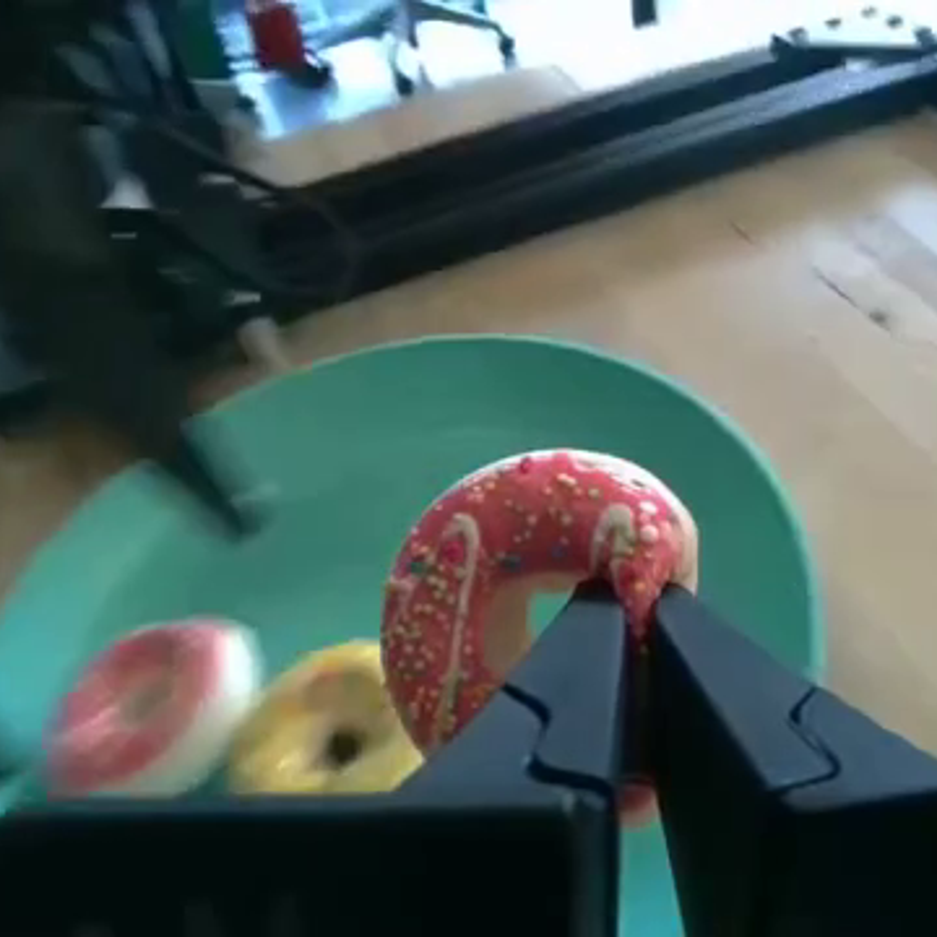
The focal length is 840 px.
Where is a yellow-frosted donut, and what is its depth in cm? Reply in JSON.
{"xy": [324, 743], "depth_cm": 18.3}
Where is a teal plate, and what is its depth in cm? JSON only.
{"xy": [357, 433], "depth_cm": 25.6}
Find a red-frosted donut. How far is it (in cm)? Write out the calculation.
Pixel: (555, 519)
Edges: (384, 649), (669, 493)
Size in pixels = sqrt((669 - 384)**2 + (649 - 493)**2) = 325 px
Physical size ~ 4.2 cm
Depth = focal length * physical size / size in pixels = 840 * 4.2 / 325 = 10.9 cm
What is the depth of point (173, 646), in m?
0.20
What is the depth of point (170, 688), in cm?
19.1
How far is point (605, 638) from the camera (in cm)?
8.4
